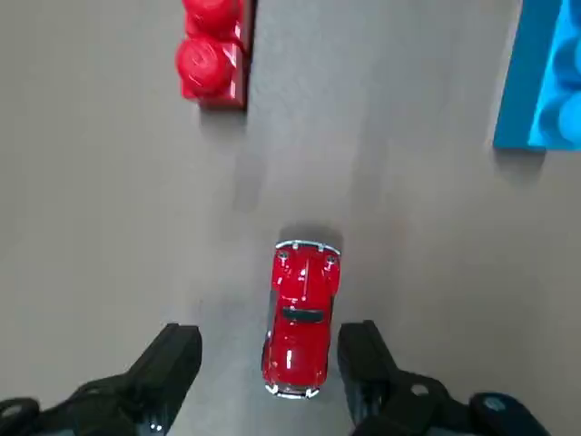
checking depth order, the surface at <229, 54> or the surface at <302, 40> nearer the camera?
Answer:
The surface at <229, 54>.
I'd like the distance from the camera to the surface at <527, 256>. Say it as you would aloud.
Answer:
Ten inches.
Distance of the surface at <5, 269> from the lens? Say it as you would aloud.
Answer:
Ten inches.
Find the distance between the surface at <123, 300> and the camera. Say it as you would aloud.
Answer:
Ten inches.
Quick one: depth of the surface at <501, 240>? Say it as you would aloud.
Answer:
Ten inches.
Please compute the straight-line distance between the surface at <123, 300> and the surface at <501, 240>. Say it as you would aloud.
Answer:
Eleven inches.
